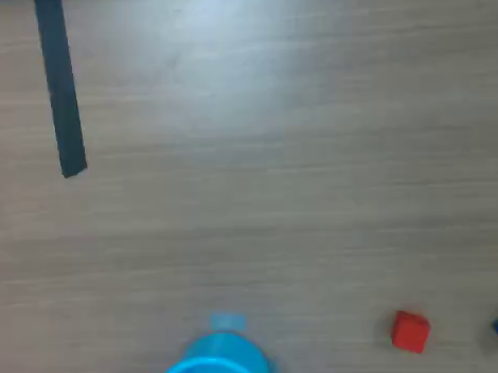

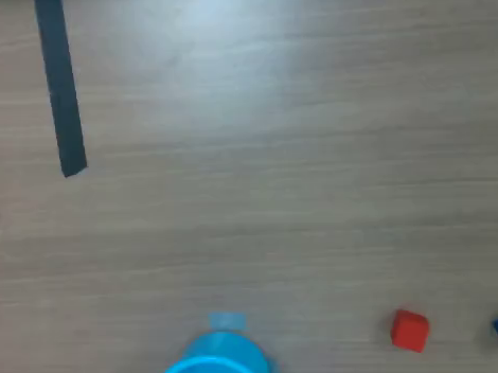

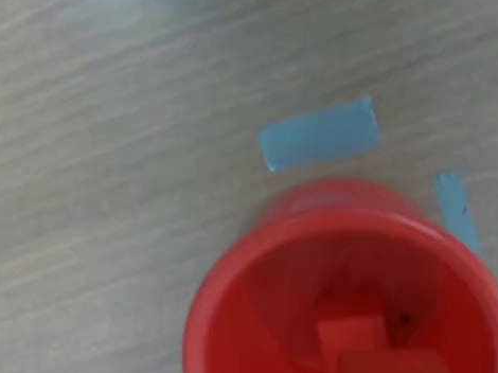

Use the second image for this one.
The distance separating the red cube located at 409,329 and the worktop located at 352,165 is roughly 15 cm.
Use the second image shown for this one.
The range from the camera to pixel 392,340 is 55 cm.
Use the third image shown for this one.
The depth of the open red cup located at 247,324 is 24 cm.
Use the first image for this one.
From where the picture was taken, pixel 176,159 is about 56 cm away.
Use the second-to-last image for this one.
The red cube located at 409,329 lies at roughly 54 cm from the camera.
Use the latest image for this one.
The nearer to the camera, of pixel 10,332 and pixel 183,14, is pixel 183,14.
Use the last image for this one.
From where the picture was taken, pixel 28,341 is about 28 cm away.
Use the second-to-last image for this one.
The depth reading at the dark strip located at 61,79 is 56 cm.
